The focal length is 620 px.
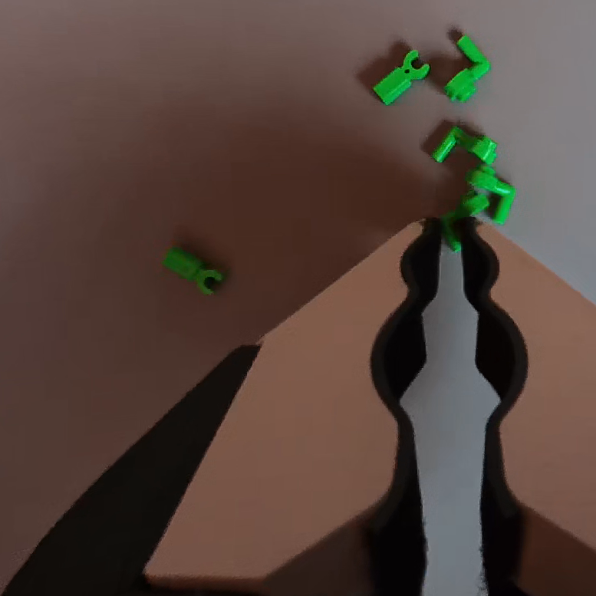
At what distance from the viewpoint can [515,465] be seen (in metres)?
0.072

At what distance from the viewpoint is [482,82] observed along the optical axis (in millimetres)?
142

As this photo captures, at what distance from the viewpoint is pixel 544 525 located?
0.065m

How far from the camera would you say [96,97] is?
0.166m

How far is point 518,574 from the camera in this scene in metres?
0.070
